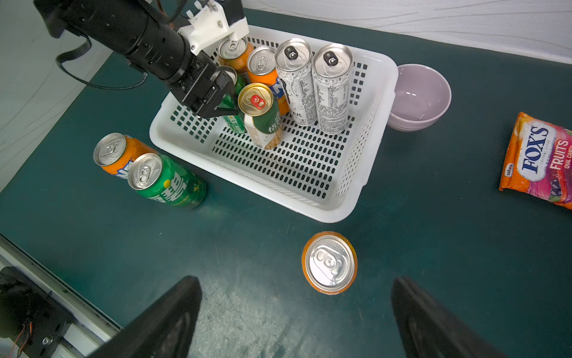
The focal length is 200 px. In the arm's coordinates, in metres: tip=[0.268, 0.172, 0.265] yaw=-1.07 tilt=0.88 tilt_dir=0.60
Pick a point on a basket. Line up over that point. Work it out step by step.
Basket: pixel (325, 214)
Spot straight below the gripper: (308, 277)
Gap right in the picture ≈ 0.023 m
Gap up in the picture ≈ 0.067 m
Picture right, in the arm's axes = (cos(yaw), sin(yaw)) = (cos(-1.07), sin(-1.07)) = (0.480, -0.877)
Picture up, in the arm's axes = (-sin(yaw), cos(yaw)) = (0.877, 0.480)
Move = gap right * picture right + gap up * picture up = 0.023 * (0.480, -0.877) + 0.067 * (0.877, 0.480) = (0.070, 0.012) m
Target = tip + move = (0.268, 0.172) + (0.070, 0.012) = (0.338, 0.184) m
Length of the move = sqrt(0.070^2 + 0.012^2) = 0.071 m
Lined up to begin with (within 0.02 m)? 0.071 >= 0.02, so no
